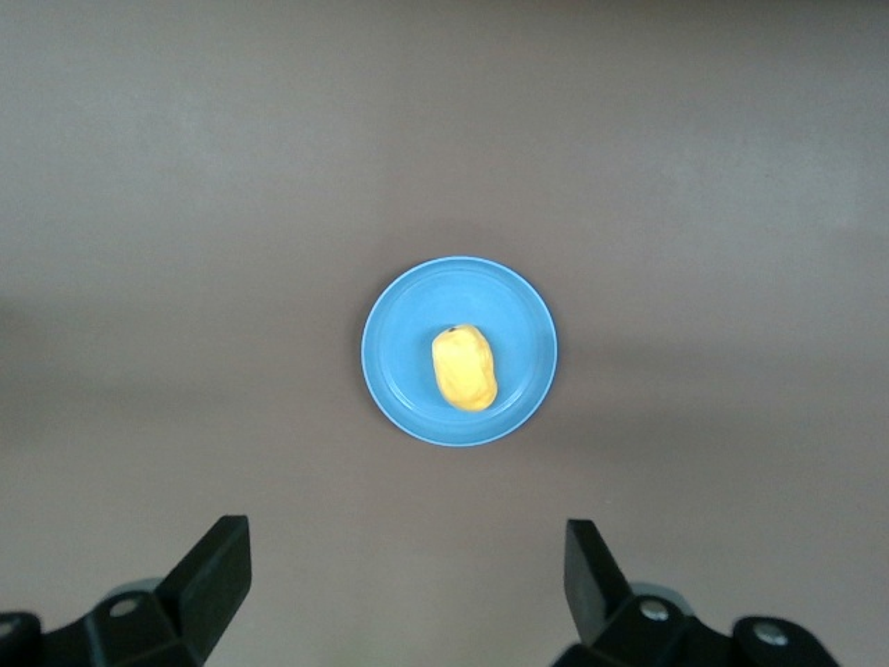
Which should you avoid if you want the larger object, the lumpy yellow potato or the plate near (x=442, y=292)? the lumpy yellow potato
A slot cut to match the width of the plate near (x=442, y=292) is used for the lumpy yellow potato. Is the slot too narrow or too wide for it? too wide
